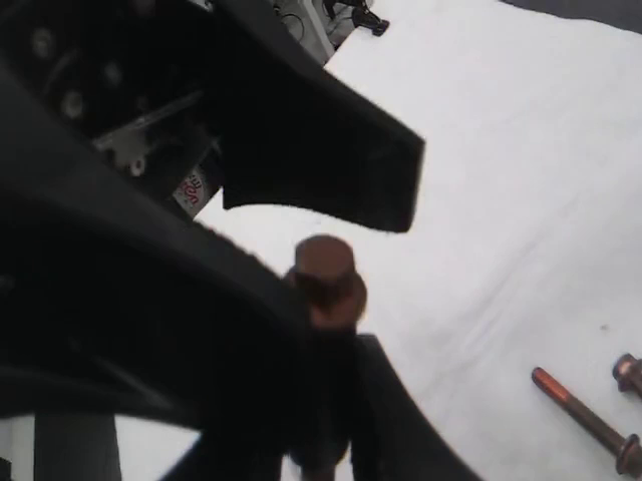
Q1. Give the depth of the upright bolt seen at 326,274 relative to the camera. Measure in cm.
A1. 9.1 centimeters.

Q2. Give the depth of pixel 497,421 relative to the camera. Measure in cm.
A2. 26.2 centimeters.

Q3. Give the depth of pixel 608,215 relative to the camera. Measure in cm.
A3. 26.9 centimeters.

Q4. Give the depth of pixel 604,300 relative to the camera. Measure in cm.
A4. 25.3 centimeters.

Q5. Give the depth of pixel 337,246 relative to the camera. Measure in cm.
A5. 9.7 centimeters.

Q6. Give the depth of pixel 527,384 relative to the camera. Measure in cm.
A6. 26.0 centimeters.

